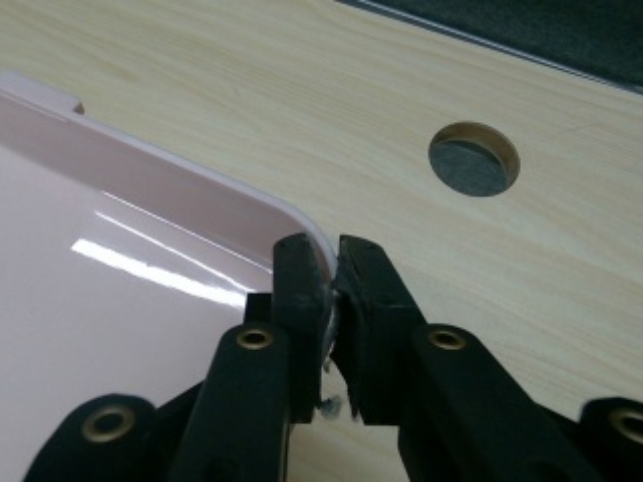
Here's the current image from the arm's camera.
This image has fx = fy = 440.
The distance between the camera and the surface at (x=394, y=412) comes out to 3.2 inches.
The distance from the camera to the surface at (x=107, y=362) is 6.0 inches.
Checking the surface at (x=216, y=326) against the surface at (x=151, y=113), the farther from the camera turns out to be the surface at (x=151, y=113).
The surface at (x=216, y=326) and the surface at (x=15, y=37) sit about 10.3 inches from each other.
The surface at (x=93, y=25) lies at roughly 11.0 inches from the camera.
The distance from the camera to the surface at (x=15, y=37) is 10.7 inches.
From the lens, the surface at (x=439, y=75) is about 10.8 inches away.
